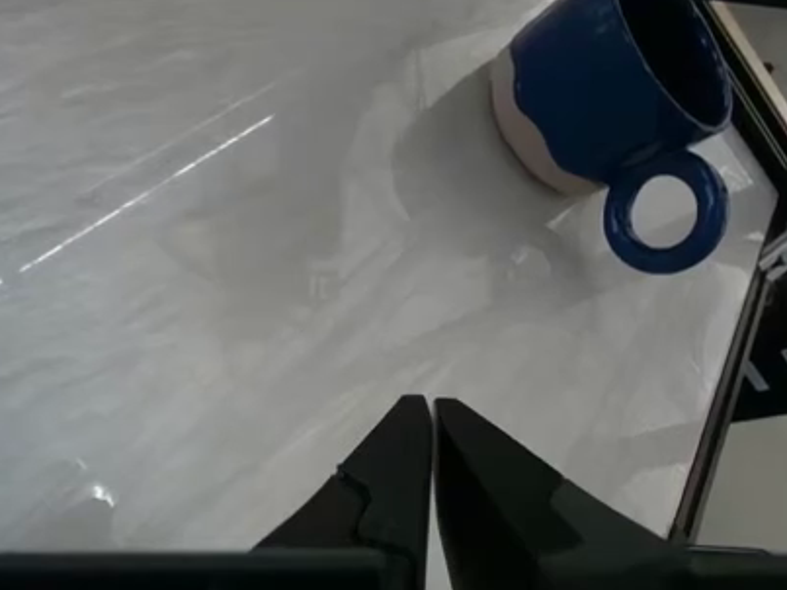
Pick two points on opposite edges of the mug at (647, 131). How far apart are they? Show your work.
Physical size ≈ 14.9 cm
Edge pixels: (549, 8), (723, 226)
Size in pixels = √((723 - 549)² + (226 - 8)²) = 279 px
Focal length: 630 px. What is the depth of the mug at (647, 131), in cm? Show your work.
Distance = focal length · physical size / size in pixels = 630 · 14.9 / 279 = 33.6 cm
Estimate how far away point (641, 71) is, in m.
0.30
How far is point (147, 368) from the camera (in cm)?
21.5
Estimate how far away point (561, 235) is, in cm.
37.8
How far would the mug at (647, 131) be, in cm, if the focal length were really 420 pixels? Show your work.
Distance = focal length · physical size / size in pixels = 420 · 14.9 / 279 = 22.4 cm
